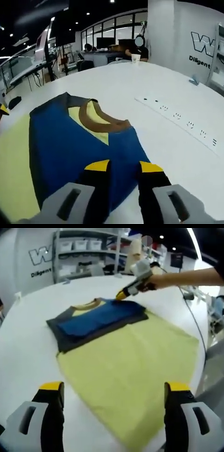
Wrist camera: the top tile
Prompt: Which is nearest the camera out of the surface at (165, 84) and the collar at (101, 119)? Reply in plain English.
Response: The nearer one is the collar at (101, 119).

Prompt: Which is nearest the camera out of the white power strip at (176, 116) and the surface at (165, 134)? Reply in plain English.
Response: The nearer one is the surface at (165, 134).

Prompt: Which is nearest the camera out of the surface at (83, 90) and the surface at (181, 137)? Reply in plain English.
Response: The nearer one is the surface at (181, 137).

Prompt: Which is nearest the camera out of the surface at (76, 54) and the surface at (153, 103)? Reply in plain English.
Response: The nearer one is the surface at (153, 103).

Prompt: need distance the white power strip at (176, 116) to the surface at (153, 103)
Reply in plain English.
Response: The distance is about 7.8 centimetres.

